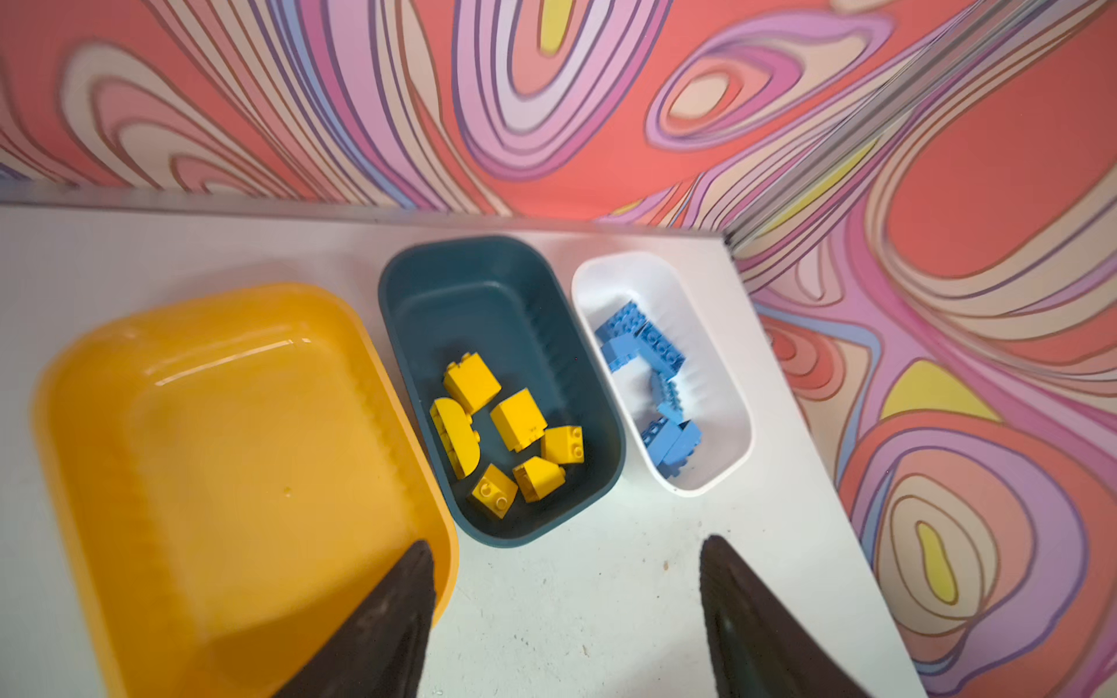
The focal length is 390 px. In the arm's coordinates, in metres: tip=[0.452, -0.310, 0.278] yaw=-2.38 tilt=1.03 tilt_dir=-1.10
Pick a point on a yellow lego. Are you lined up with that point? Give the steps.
Yellow lego: pixel (471, 384)
Where the gripper would land if lowered straight down: (410, 571)
Error right in the image ≈ 0.023 m
Error up in the image ≈ 0.136 m
Image right, in the arm's axes = (cos(yaw), sin(yaw)) = (cos(-2.38), sin(-2.38)) = (-0.724, -0.690)
Image up, in the arm's axes = (-sin(yaw), cos(yaw)) = (0.690, -0.724)
Move = error right × image right + error up × image up = 0.023 × (-0.724, -0.690) + 0.136 × (0.690, -0.724) = (0.077, -0.114) m
New position = tip + move = (0.452, -0.310) + (0.077, -0.114) = (0.529, -0.424) m
Distance to move = √(0.077² + (-0.114)²) = 0.138 m
Lined up (within 0.02 m)? 0.138 ≥ 0.02, so no
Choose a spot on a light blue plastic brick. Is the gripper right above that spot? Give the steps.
Light blue plastic brick: pixel (665, 394)
Where the gripper would land if lowered straight down: (410, 571)
Error right in the image ≈ 0.236 m
Error up in the image ≈ 0.161 m
Image right, in the arm's axes = (cos(yaw), sin(yaw)) = (cos(-2.38), sin(-2.38)) = (-0.724, -0.690)
Image up, in the arm's axes = (-sin(yaw), cos(yaw)) = (0.690, -0.724)
Move = error right × image right + error up × image up = 0.236 × (-0.724, -0.690) + 0.161 × (0.690, -0.724) = (-0.060, -0.279) m
New position = tip + move = (0.452, -0.310) + (-0.060, -0.279) = (0.392, -0.589) m
Distance to move = √((-0.060)² + (-0.279)²) = 0.285 m
Lined up (within 0.02 m)? 0.285 ≥ 0.02, so no
